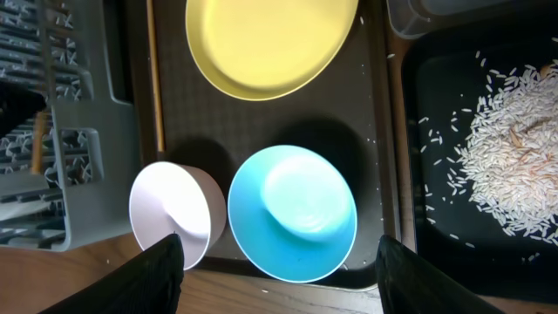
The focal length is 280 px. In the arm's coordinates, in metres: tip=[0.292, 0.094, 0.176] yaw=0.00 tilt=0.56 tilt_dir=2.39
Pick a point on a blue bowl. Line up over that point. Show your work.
Blue bowl: at (291, 201)
Spot straight below the gripper: (361, 183)
Gap right in the picture ≈ -0.066 m
Gap up in the picture ≈ -0.020 m
Picture right, in the arm's axes = (cos(yaw), sin(yaw)) = (cos(0.00), sin(0.00)) = (1.000, 0.000)
Picture up, in the arm's axes = (-sin(yaw), cos(yaw)) = (0.000, 1.000)
Move = gap right · picture right + gap up · picture up = -0.066 · (1.000, 0.000) + (-0.020) · (0.000, 1.000) = (-0.066, -0.020) m
New position = tip + move = (0.292, 0.094) + (-0.066, -0.020) = (0.226, 0.074) m
Distance to move = √((-0.066)² + (-0.020)²) = 0.069 m
Lined up before the move (within 0.02 m)? 0.069 ≥ 0.02, so no
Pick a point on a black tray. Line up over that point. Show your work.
Black tray: at (445, 74)
Spot straight below the gripper: (361, 183)
Gap right in the picture ≈ 0.065 m
Gap up in the picture ≈ 0.094 m
Picture right, in the arm's axes = (cos(yaw), sin(yaw)) = (cos(0.00), sin(0.00)) = (1.000, 0.000)
Picture up, in the arm's axes = (-sin(yaw), cos(yaw)) = (0.000, 1.000)
Move = gap right · picture right + gap up · picture up = 0.065 · (1.000, 0.000) + 0.094 · (0.000, 1.000) = (0.065, 0.094) m
New position = tip + move = (0.292, 0.094) + (0.065, 0.094) = (0.357, 0.188) m
Distance to move = √(0.065² + 0.094²) = 0.114 m
Lined up before the move (within 0.02 m)? 0.114 ≥ 0.02, so no
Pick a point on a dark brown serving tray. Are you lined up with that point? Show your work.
Dark brown serving tray: at (330, 119)
Spot straight below the gripper: (361, 183)
Gap right in the picture ≈ -0.030 m
Gap up in the picture ≈ 0.060 m
Picture right, in the arm's axes = (cos(yaw), sin(yaw)) = (cos(0.00), sin(0.00)) = (1.000, 0.000)
Picture up, in the arm's axes = (-sin(yaw), cos(yaw)) = (0.000, 1.000)
Move = gap right · picture right + gap up · picture up = -0.030 · (1.000, 0.000) + 0.060 · (0.000, 1.000) = (-0.030, 0.060) m
New position = tip + move = (0.292, 0.094) + (-0.030, 0.060) = (0.262, 0.154) m
Distance to move = √((-0.030)² + 0.060²) = 0.067 m
Lined up (within 0.02 m)? 0.067 ≥ 0.02, so no
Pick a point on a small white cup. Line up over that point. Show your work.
Small white cup: at (177, 200)
Spot straight below the gripper: (361, 183)
Gap right in the picture ≈ -0.218 m
Gap up in the picture ≈ -0.034 m
Picture right, in the arm's axes = (cos(yaw), sin(yaw)) = (cos(0.00), sin(0.00)) = (1.000, 0.000)
Picture up, in the arm's axes = (-sin(yaw), cos(yaw)) = (0.000, 1.000)
Move = gap right · picture right + gap up · picture up = -0.218 · (1.000, 0.000) + (-0.034) · (0.000, 1.000) = (-0.218, -0.034) m
New position = tip + move = (0.292, 0.094) + (-0.218, -0.034) = (0.074, 0.060) m
Distance to move = √((-0.218)² + (-0.034)²) = 0.221 m
Lined up before the move (within 0.02 m)? 0.221 ≥ 0.02, so no
